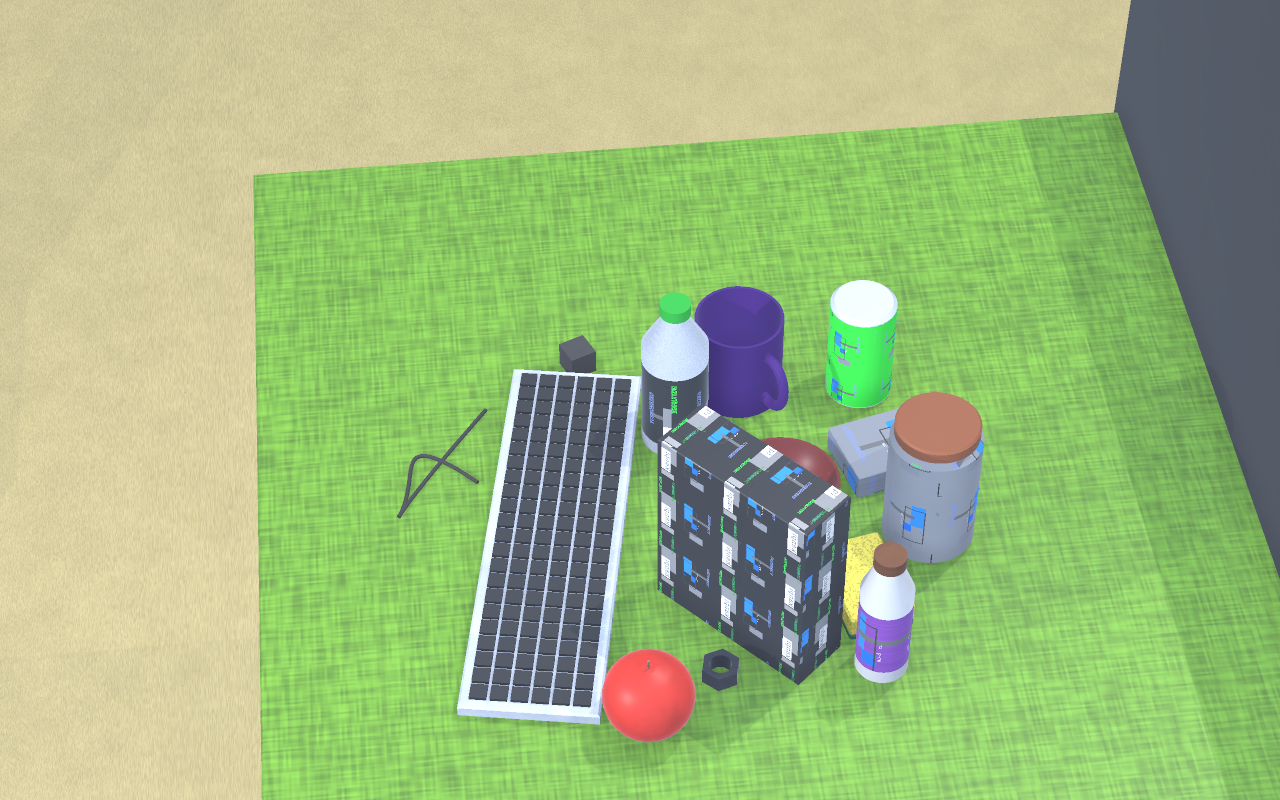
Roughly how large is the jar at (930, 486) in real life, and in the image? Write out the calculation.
Real size ≈ 16.7 cm
Edge pixels: (922, 561), (942, 393)
Apparent size = sqrt((942 - 922)^2 + (561 - 393)^2) = 169 px
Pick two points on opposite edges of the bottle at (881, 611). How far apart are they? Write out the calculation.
Real size ≈ 4.9 cm
Edge pixels: (858, 610), (912, 614)
Apparent size = sqrt((912 - 858)^2 + (614 - 610)^2) = 54 px
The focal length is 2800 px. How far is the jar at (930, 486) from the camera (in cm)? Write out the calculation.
Distance from the camera = focal length * real size / apparent size = 2800 * 16.7 / 169 = 276.7 cm
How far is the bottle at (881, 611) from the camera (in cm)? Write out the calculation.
Distance from the camera = focal length * real size / apparent size = 2800 * 4.9 / 54 = 254.1 cm
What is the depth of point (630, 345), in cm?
287.0
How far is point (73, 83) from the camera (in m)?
4.50
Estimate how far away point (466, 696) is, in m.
2.54
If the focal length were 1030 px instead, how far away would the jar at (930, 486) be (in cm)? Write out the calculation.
Distance from the camera = focal length * real size / apparent size = 1030 * 16.7 / 169 = 101.8 cm
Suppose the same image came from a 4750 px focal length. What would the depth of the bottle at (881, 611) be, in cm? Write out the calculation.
Distance from the camera = focal length * real size / apparent size = 4750 * 4.9 / 54 = 431.0 cm
